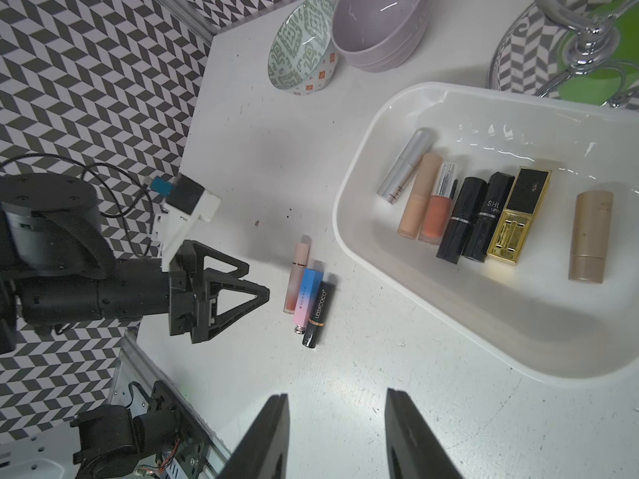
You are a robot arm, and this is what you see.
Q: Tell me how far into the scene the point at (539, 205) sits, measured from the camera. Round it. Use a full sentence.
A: Relative to the camera, the point at (539, 205) sits at a depth of 22 cm.
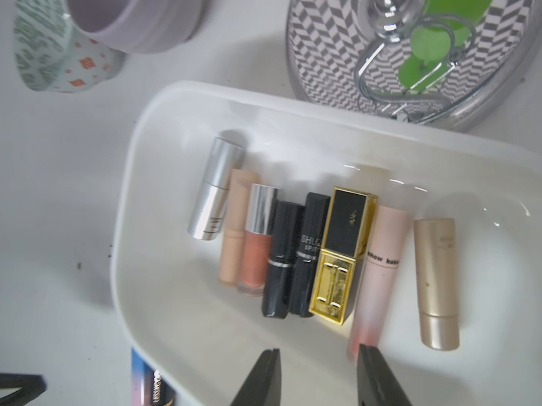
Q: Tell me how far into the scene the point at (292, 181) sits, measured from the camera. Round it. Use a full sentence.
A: Relative to the camera, the point at (292, 181) sits at a depth of 19 cm.
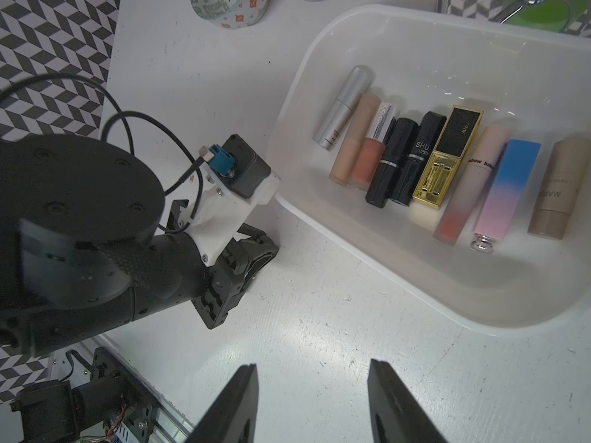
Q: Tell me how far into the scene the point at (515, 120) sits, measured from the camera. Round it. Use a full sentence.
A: Relative to the camera, the point at (515, 120) sits at a depth of 20 cm.
